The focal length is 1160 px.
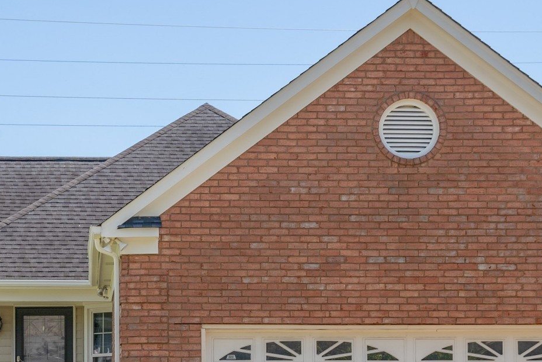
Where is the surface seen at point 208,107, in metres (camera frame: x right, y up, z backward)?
(-1.18, 1.39, -21.91)

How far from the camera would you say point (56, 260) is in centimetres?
1791

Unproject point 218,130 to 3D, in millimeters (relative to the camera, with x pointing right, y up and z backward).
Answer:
(-964, 923, -21079)

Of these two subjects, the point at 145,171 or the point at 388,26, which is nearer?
the point at 388,26

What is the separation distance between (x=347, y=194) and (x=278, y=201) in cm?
83

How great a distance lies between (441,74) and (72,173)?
412 inches

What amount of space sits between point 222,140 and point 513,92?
3583 mm

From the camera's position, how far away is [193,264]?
1344 cm

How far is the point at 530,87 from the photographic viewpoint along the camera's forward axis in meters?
14.1

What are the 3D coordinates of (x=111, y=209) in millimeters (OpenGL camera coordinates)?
(-2732, -479, -19721)

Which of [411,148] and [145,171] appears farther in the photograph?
[145,171]

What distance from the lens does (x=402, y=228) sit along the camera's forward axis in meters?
13.8

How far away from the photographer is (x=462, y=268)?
1386cm

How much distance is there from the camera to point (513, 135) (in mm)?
14176

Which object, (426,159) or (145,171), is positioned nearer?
(426,159)

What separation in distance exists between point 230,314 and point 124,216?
66.4 inches

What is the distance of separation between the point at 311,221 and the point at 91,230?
102 inches

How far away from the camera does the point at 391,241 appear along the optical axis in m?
13.8

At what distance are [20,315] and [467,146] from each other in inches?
323

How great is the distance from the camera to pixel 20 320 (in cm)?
1849

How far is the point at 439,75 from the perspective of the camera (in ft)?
46.6
